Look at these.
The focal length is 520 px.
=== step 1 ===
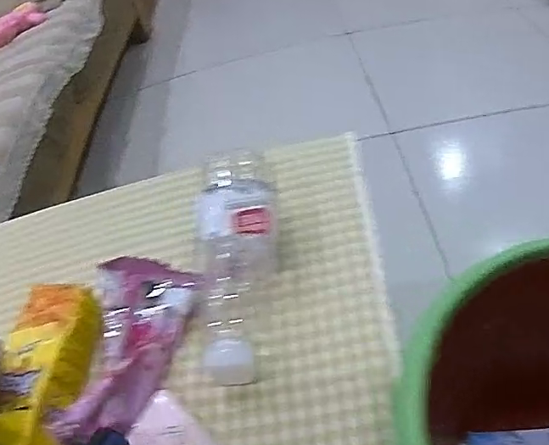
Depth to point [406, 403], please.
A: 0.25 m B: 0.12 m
A
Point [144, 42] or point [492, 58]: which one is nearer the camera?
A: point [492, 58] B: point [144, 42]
A
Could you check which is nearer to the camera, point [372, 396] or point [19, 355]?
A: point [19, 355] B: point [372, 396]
B
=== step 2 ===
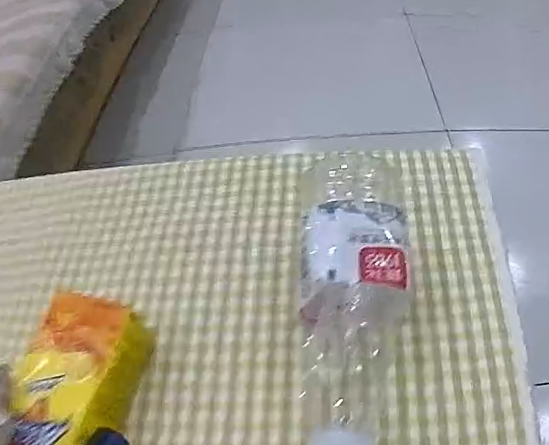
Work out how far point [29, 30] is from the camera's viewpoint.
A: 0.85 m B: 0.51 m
A
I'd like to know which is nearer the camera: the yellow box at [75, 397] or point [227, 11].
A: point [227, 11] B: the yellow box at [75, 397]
B
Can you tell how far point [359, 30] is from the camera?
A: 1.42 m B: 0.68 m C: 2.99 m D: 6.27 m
A
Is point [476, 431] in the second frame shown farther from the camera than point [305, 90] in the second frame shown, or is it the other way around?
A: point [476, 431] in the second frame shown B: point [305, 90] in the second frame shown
B
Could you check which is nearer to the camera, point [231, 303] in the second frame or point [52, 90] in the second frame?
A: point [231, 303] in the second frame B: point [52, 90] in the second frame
A
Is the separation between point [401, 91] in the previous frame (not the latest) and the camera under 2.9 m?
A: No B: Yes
B
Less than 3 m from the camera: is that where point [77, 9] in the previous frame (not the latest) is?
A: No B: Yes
B
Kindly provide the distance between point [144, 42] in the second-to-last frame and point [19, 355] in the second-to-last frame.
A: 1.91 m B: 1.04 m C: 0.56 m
A
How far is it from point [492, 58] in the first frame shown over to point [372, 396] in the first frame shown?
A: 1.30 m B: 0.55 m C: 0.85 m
A
